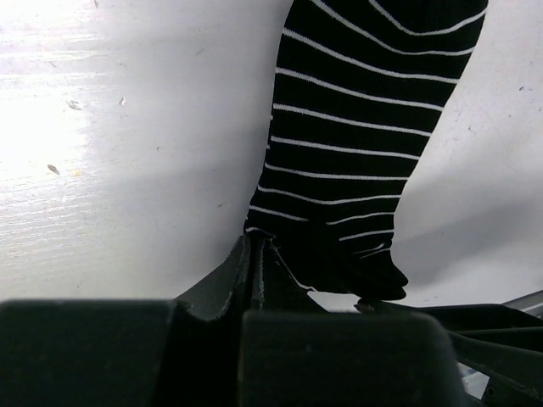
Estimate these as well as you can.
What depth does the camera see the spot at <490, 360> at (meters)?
0.11 m.
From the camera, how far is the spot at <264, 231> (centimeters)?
The depth is 15 cm.
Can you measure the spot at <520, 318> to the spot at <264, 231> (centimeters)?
That's roughly 12 cm.
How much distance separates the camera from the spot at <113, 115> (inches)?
Maybe 4 in.
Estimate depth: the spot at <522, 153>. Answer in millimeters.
Approximately 184 mm.
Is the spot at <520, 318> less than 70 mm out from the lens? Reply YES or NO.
NO
